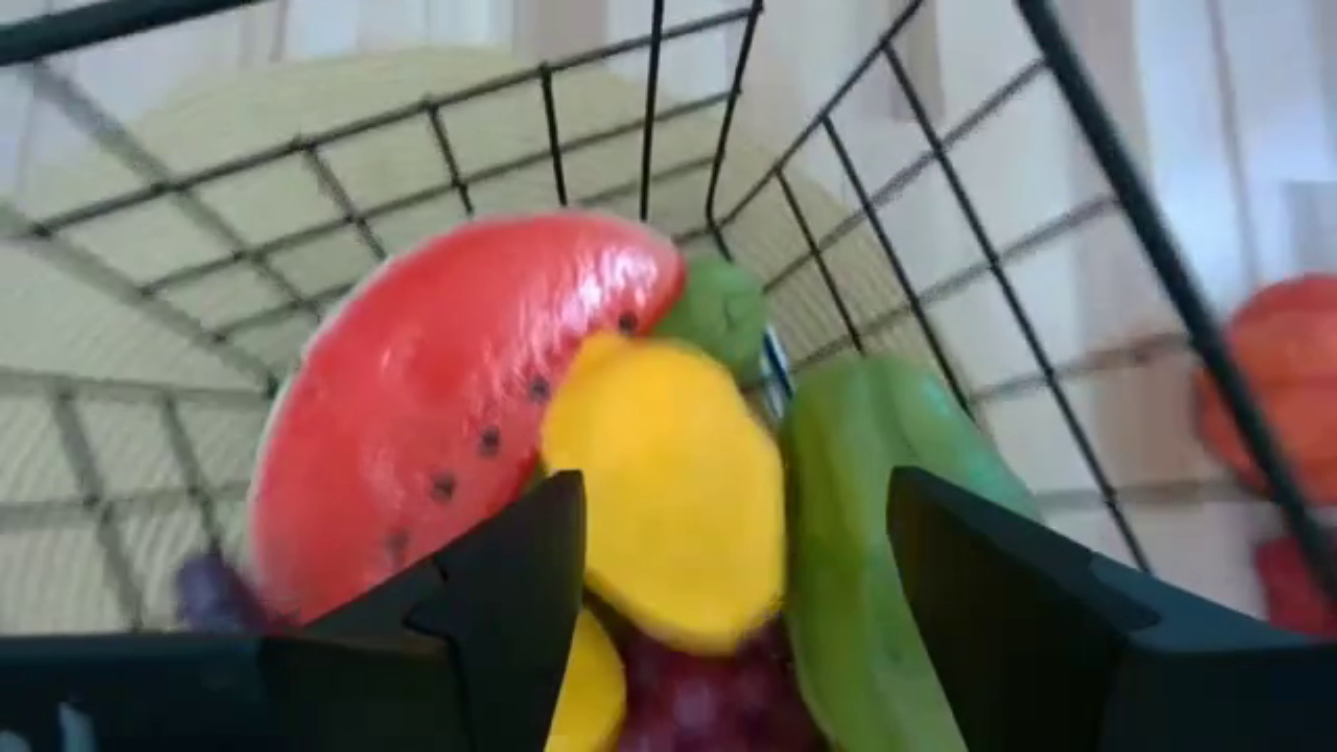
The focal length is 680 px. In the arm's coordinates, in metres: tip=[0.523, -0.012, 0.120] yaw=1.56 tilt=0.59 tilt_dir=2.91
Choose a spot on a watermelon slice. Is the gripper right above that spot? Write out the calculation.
Watermelon slice: pixel (402, 435)
Where the gripper would land: (709, 506)
Offset right in the image ~ -0.069 m
Offset up in the image ~ 0.018 m
Image right, in the arm's axes = (cos(yaw), sin(yaw)) = (cos(1.56), sin(1.56)) = (0.011, 1.000)
Image up, in the arm's axes = (-sin(yaw), cos(yaw)) = (-1.000, 0.011)
Move = offset right * image right + offset up * image up = -0.069 * (0.011, 1.000) + 0.018 * (-1.000, 0.011) = (-0.019, -0.069) m
Goal = tip + move = (0.523, -0.012) + (-0.019, -0.069) = (0.504, -0.081) m
Length of the move = sqrt((-0.019)**2 + (-0.069)**2) = 0.072 m
Lined up (within 0.02 m)? 0.072 >= 0.02, so no
